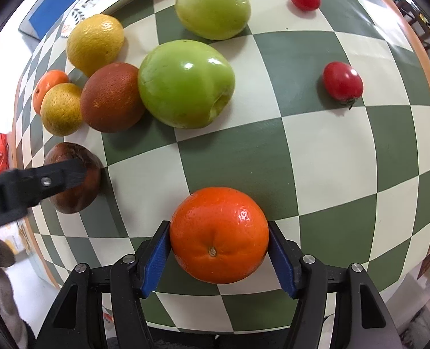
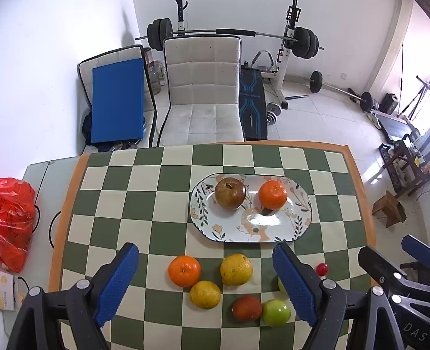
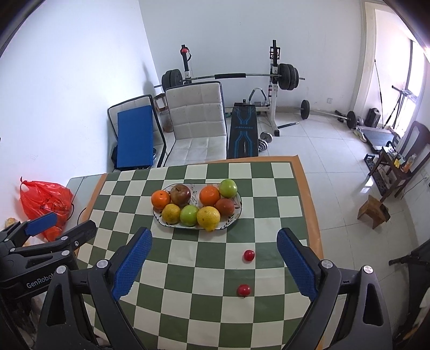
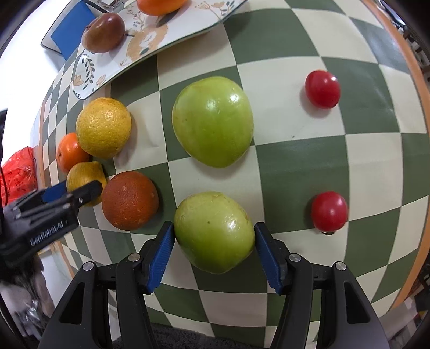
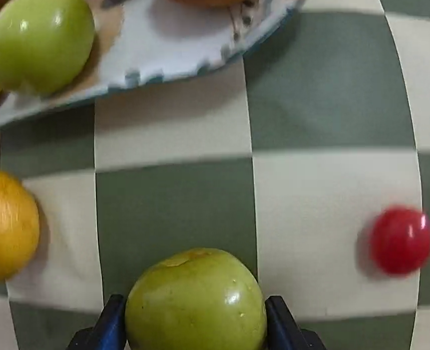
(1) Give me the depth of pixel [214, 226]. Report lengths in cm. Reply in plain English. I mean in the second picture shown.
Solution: From the lens, pixel [214, 226] is about 38.7 cm away.
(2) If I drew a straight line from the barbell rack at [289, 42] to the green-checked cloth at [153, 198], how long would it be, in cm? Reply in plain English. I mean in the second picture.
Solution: distance from the barbell rack at [289, 42] to the green-checked cloth at [153, 198] is roughly 180.0 cm
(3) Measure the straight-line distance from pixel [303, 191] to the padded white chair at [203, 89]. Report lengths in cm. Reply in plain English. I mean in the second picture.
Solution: The direct distance between pixel [303, 191] and the padded white chair at [203, 89] works out to 82.3 cm.
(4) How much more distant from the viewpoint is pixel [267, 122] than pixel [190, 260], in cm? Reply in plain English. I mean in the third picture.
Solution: The additional distance from the camera to pixel [267, 122], beyond pixel [190, 260], is 160.2 cm.
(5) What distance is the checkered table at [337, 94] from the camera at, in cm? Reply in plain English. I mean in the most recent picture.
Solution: The distance from the camera to the checkered table at [337, 94] comes out to 13.2 cm.
